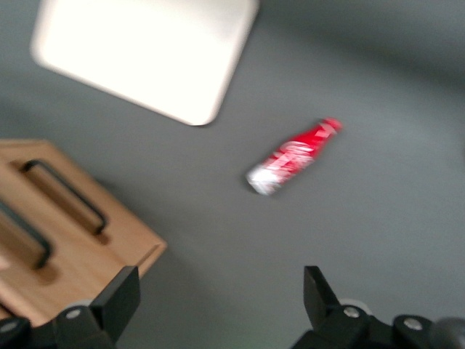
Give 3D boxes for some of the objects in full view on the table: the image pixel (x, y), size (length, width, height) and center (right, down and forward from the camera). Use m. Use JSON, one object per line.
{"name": "red soda bottle", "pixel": [295, 155], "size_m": [0.203, 0.058, 0.040], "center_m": [0.121, -0.039, 0.534]}

